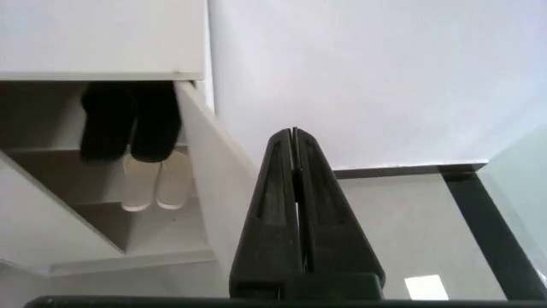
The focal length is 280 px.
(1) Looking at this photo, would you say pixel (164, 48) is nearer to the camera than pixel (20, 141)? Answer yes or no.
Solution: yes
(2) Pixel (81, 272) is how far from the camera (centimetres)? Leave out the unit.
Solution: 95.3
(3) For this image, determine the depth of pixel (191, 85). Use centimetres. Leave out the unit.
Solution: 33.2
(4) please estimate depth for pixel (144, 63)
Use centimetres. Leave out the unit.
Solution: 32.7
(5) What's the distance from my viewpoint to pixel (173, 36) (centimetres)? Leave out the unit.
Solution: 35.3
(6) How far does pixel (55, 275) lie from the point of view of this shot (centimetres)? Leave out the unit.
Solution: 94.7
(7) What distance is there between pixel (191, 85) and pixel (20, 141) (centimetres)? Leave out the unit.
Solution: 40.7
